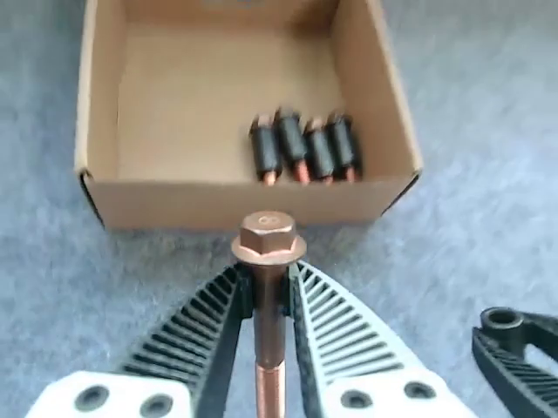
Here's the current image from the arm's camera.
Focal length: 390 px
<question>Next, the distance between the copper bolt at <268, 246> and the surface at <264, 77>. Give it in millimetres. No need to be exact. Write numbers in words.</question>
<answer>Two hundred twenty-five millimetres</answer>
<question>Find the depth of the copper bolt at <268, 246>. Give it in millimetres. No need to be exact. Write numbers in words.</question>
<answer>One hundred four millimetres</answer>
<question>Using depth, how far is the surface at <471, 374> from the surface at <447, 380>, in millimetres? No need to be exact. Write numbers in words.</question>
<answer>Seventeen millimetres</answer>
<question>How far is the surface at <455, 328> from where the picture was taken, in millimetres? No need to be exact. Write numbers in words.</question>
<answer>Two hundred forty-six millimetres</answer>
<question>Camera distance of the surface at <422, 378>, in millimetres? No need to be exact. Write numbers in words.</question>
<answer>Seventy-five millimetres</answer>
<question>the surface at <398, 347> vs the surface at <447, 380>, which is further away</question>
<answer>The surface at <447, 380></answer>
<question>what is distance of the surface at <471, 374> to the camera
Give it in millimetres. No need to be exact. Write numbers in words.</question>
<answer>Two hundred thirty-five millimetres</answer>
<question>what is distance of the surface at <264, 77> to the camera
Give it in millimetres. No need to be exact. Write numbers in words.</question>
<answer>Three hundred one millimetres</answer>
